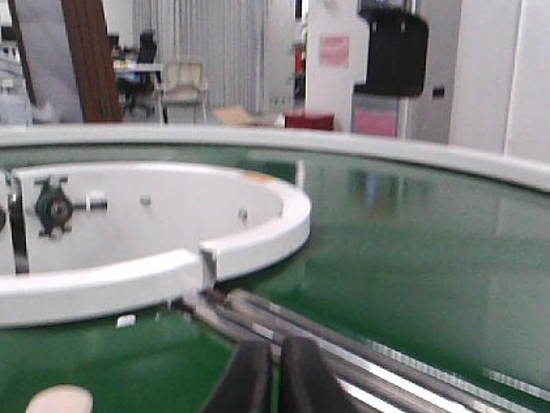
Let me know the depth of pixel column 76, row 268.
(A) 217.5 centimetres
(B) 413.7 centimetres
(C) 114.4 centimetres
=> (C)
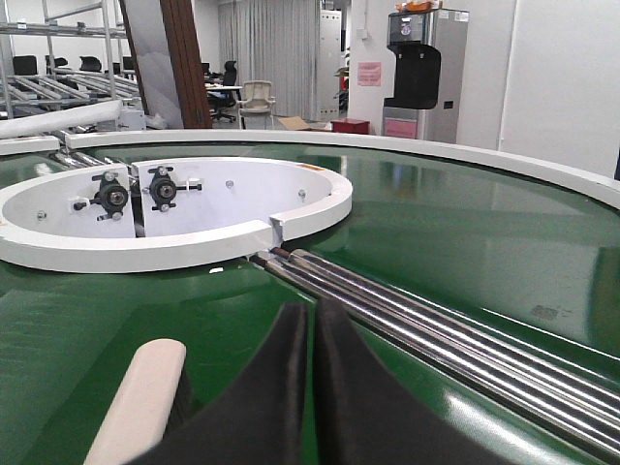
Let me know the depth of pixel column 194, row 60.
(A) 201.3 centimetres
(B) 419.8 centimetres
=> (A)
